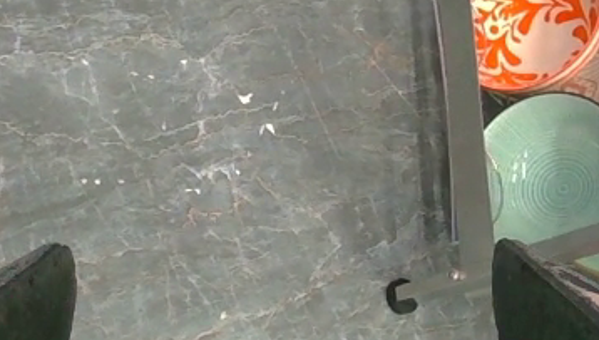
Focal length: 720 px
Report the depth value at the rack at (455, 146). 48.4 cm
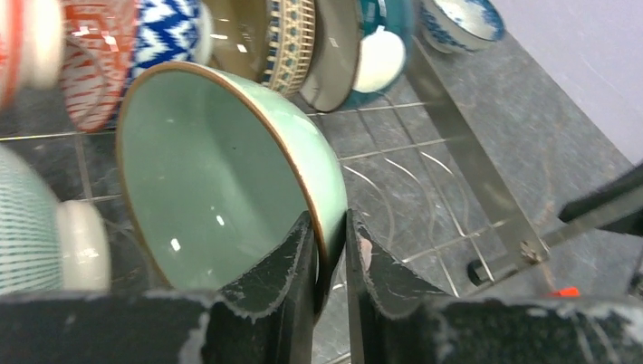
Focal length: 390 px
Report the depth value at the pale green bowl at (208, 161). 19.6 cm
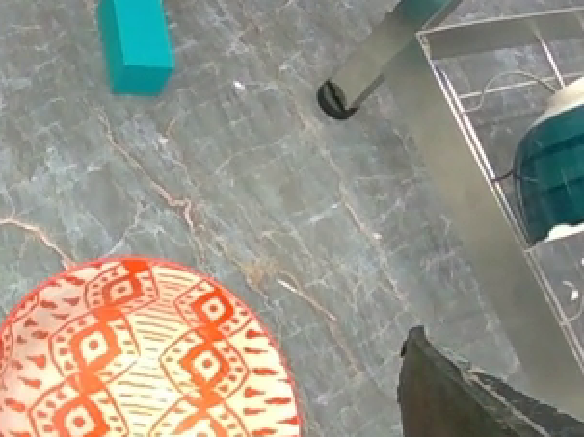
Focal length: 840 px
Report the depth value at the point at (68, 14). 40.4 cm
